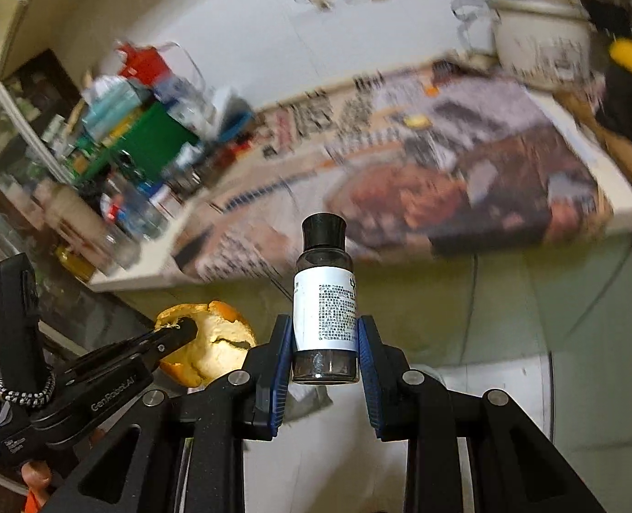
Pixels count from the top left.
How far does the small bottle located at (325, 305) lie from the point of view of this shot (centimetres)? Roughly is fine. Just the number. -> 11
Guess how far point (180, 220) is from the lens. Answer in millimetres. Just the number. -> 602
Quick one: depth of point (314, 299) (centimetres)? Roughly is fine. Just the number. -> 11
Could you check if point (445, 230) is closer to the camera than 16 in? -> yes
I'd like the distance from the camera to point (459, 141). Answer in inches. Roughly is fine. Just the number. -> 14
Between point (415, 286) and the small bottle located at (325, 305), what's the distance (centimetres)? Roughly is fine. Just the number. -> 32
